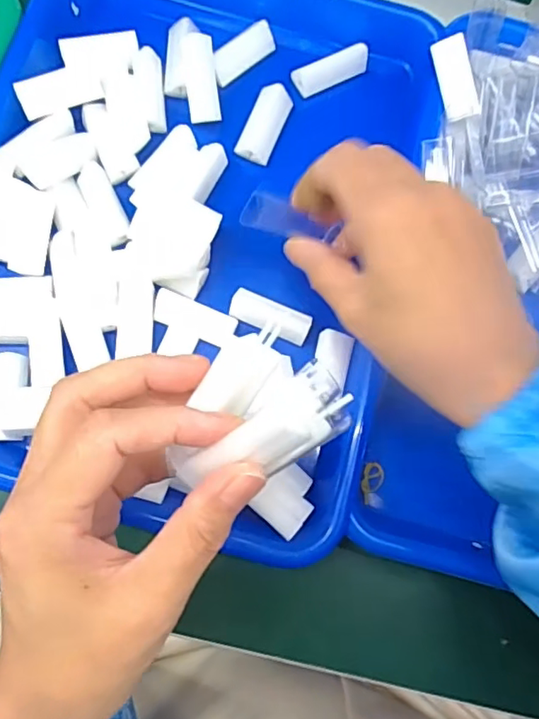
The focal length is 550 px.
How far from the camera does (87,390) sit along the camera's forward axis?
0.671ft

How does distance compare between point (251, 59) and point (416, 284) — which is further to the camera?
point (251, 59)

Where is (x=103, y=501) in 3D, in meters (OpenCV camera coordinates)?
(-0.072, 0.061, 0.239)

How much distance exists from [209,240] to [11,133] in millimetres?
126

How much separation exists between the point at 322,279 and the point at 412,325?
58 mm

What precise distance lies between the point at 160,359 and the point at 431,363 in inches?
4.22

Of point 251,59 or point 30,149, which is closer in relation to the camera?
point 30,149

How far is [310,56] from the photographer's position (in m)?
0.349

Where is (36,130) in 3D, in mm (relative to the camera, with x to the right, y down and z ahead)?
(-131, -129, 312)

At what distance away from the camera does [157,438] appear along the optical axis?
7.45 inches

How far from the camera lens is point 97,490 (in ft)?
0.604

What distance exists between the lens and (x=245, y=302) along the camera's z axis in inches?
12.26

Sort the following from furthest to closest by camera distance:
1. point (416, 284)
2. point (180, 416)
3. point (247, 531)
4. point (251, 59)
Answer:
1. point (251, 59)
2. point (247, 531)
3. point (416, 284)
4. point (180, 416)

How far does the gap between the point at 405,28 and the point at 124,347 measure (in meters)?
0.262

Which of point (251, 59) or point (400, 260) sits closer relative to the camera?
point (400, 260)

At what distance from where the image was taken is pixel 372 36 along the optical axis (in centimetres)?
35.4

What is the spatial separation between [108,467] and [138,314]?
0.442 feet

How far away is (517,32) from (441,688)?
1.245 feet

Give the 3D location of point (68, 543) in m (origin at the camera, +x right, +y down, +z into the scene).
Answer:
(-0.066, 0.060, 0.181)

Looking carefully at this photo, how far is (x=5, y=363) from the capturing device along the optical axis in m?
0.294

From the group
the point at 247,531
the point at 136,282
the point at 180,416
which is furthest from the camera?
the point at 136,282

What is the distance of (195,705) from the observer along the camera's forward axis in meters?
0.359

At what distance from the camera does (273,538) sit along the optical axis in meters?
0.275
